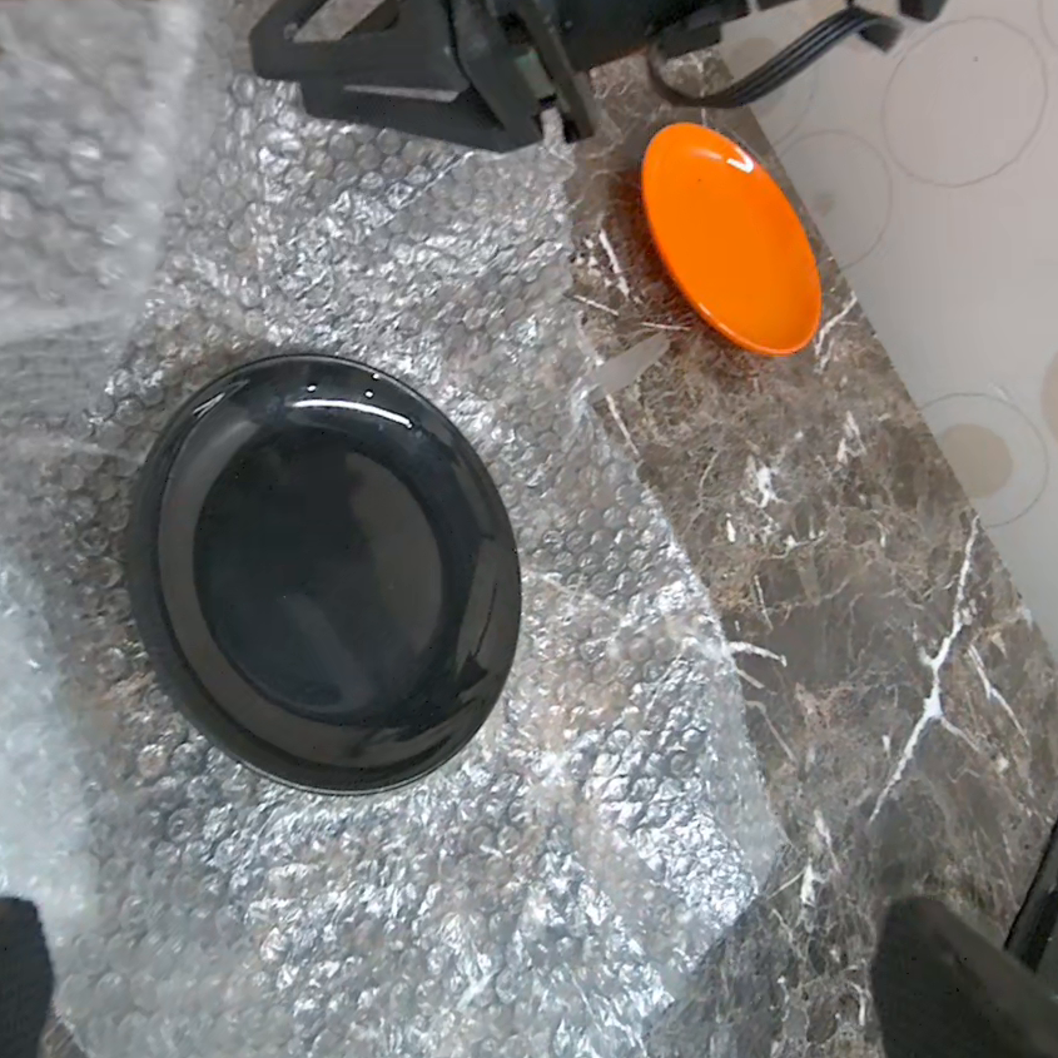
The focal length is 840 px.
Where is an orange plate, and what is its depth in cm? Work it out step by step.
Location: (735, 237)
Edges: (667, 125), (790, 355)
Span in the image = √((790 − 667)² + (355 − 125)²) = 261 px
Physical span ≈ 15.1 cm
Depth = focal length × physical span ÷ span in the image = 840 × 15.1 ÷ 261 = 48.6 cm
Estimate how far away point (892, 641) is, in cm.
49.1
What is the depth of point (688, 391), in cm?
46.8
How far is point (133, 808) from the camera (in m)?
0.256
